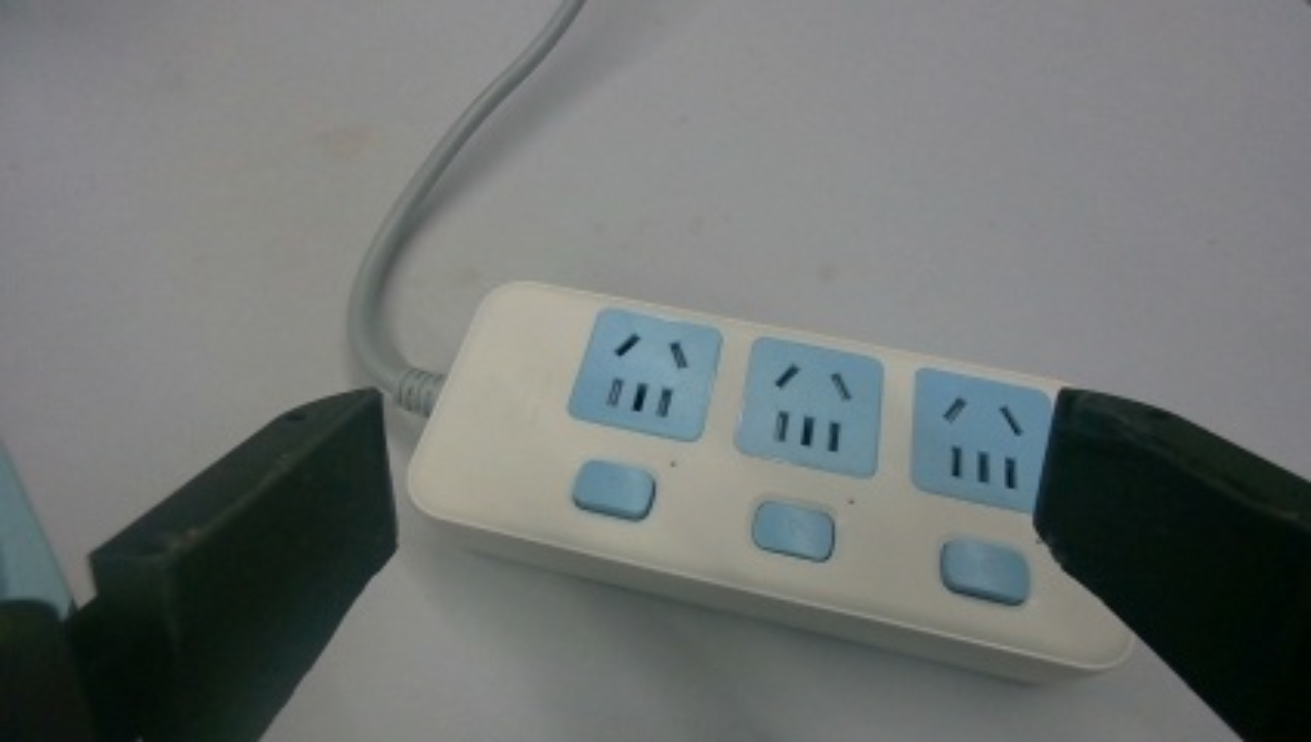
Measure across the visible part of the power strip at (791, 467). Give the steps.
Physical span ≈ 7.2 cm
Endpoints: (757, 614), (823, 337)
Apparent span = sqrt((823 - 757)^2 + (614 - 337)^2) = 285 px
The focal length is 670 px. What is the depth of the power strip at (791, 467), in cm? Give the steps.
Depth = focal length * physical span / apparent span = 670 * 7.2 / 285 = 16.9 cm
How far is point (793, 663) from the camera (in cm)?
16.6
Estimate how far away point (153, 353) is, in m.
0.215
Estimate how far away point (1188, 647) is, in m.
0.072
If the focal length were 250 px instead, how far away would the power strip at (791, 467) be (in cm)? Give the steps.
Depth = focal length * physical span / apparent span = 250 * 7.2 / 285 = 6.3 cm
